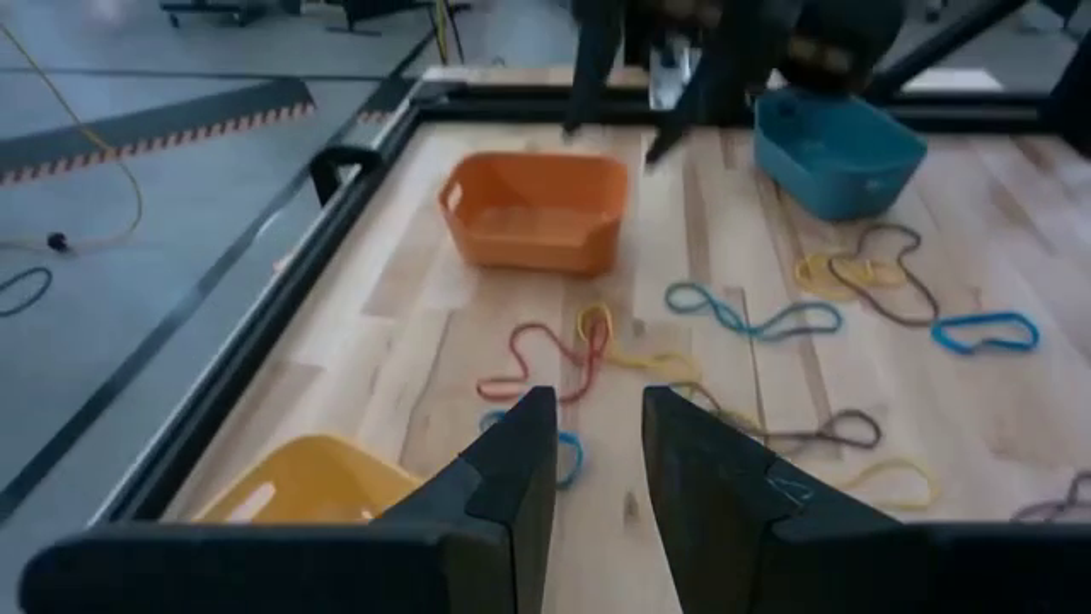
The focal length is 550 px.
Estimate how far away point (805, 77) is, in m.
0.270
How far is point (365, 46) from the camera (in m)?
3.389
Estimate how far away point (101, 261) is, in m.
1.954
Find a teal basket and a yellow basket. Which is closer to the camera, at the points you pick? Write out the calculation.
Teal basket: at (839, 154), depth: about 57.3 cm
Yellow basket: at (319, 483), depth: about 30.6 cm
Depths: 30.6 < 57.3
Closer: yellow basket
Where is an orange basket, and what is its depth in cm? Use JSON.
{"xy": [532, 205], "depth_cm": 52.9}
